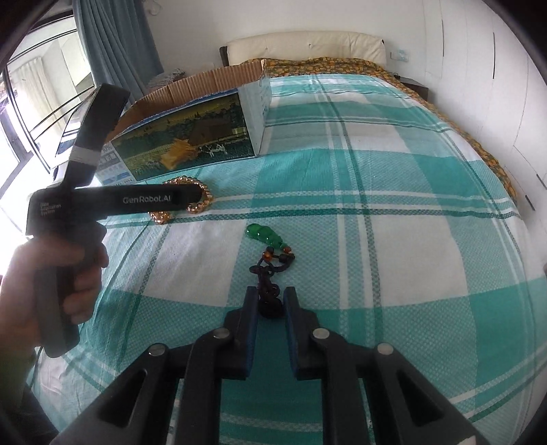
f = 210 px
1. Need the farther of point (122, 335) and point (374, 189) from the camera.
point (374, 189)
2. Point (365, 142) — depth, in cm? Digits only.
21.6
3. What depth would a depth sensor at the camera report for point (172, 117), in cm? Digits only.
18.3
